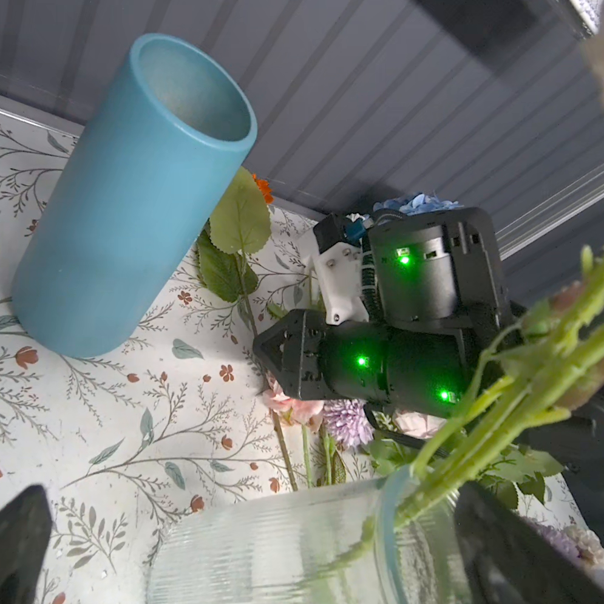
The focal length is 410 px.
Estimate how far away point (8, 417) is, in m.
0.276
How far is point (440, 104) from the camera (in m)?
0.543
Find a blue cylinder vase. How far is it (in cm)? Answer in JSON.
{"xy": [171, 131], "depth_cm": 18.0}
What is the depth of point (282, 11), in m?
0.415
